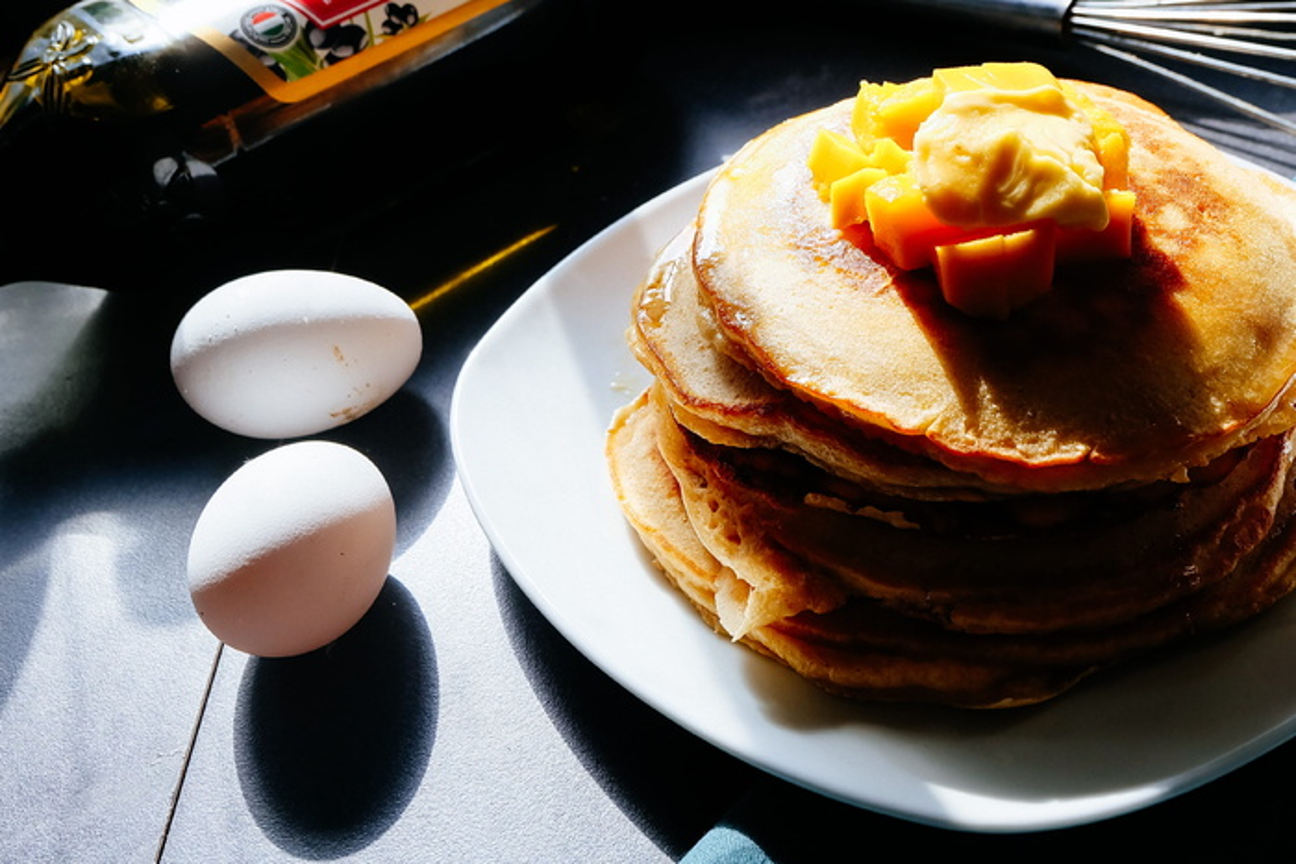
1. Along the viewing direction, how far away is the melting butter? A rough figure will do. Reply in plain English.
The camera is separated from the melting butter by 29 cm.
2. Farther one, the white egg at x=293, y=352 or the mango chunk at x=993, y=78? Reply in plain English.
For the white egg at x=293, y=352 versus the mango chunk at x=993, y=78, the deeper object is the white egg.
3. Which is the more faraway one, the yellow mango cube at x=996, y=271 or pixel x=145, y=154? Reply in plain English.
Between the yellow mango cube at x=996, y=271 and pixel x=145, y=154, the one lying at greater depth is pixel x=145, y=154.
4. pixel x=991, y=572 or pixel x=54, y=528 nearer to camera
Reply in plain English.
Comparing pixel x=991, y=572 and pixel x=54, y=528, the smaller distance from the camera belongs to pixel x=991, y=572.
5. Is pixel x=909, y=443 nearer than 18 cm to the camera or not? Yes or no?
no
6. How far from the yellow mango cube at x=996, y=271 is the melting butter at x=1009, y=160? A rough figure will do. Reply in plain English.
From the melting butter at x=1009, y=160 to the yellow mango cube at x=996, y=271 it is 2 cm.
